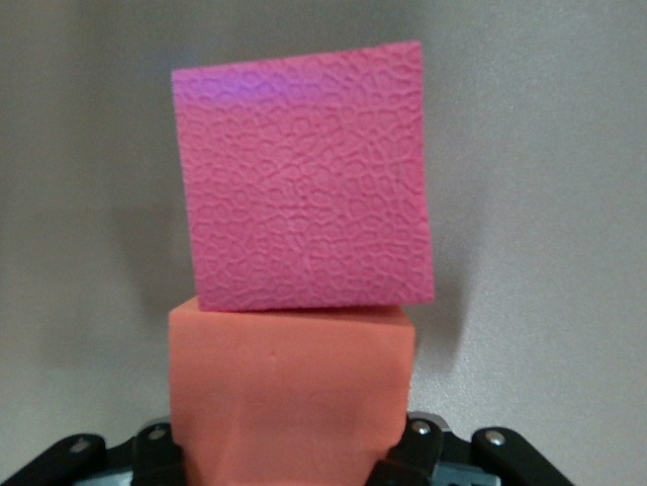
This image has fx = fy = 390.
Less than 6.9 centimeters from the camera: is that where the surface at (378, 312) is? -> no
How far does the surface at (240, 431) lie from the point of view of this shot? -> 10.0 centimeters
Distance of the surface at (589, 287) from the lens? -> 14.5 centimeters
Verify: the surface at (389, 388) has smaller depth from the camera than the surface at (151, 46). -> yes
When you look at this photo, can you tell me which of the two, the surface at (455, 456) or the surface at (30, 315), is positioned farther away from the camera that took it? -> the surface at (30, 315)
